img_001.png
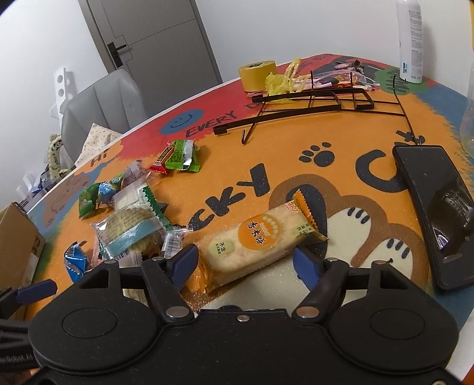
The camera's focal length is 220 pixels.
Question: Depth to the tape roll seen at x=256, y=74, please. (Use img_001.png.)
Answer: Around 15.3 inches

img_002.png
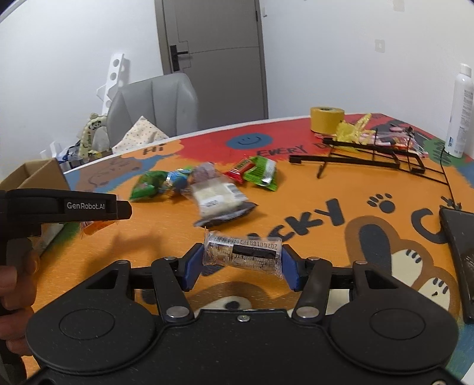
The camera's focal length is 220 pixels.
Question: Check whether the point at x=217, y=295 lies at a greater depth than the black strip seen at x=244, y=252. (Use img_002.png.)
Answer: Yes

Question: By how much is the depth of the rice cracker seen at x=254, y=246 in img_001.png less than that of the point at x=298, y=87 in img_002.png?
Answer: 44.9 inches

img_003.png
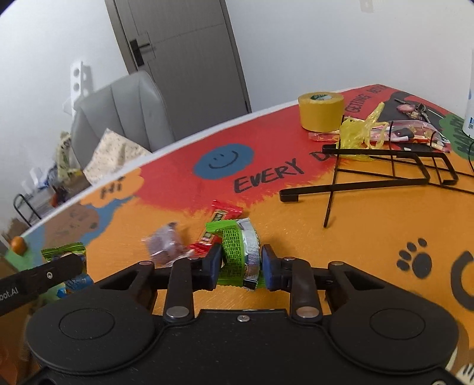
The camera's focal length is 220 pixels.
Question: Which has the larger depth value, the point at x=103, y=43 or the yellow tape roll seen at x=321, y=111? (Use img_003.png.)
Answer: The point at x=103, y=43

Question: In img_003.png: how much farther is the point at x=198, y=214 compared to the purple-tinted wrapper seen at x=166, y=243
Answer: Around 2.2 inches

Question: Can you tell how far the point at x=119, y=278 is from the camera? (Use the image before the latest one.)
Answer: Around 2.9 inches

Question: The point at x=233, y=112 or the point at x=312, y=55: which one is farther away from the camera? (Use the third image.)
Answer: The point at x=233, y=112

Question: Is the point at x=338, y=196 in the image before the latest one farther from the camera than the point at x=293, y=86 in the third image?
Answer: No

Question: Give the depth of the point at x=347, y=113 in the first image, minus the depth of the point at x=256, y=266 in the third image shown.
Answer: 6.3 inches

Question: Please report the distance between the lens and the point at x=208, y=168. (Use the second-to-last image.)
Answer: Around 11.9 inches

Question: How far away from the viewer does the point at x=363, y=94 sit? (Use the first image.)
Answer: Around 12.3 inches

